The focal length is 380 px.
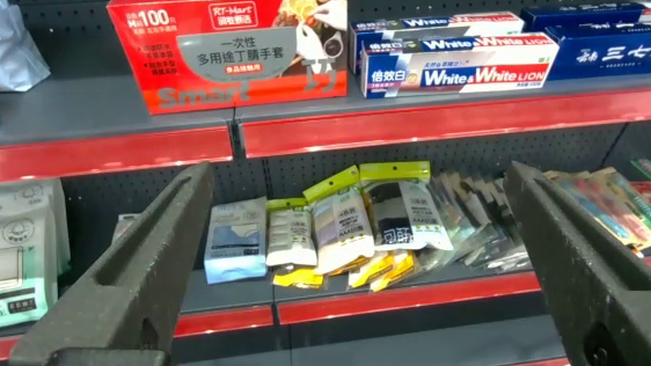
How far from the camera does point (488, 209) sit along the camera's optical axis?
31.52 inches

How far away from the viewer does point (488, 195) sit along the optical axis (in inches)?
33.17

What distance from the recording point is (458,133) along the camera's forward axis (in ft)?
1.488

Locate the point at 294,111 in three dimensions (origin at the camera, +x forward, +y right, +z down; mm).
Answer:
(431, -35, -80)

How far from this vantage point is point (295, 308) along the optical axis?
708mm

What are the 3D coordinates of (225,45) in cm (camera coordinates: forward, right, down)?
(39.9, -10.5, -14.3)

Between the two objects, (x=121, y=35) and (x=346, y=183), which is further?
(x=346, y=183)

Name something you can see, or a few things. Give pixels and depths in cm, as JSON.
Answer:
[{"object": "red glove box", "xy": [231, 50], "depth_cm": 40.4}, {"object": "toothpaste boxes", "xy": [456, 66], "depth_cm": 43.4}]

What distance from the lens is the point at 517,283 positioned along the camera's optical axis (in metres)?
0.713

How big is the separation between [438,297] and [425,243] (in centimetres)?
11.7

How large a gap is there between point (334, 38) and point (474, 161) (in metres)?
0.616

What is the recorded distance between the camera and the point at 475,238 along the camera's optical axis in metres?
0.739

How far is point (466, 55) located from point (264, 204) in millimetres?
537

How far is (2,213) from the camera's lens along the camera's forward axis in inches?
28.98

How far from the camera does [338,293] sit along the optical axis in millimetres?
711

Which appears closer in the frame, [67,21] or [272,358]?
[67,21]

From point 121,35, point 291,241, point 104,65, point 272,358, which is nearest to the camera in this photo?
point 121,35

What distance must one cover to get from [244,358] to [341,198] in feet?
1.813
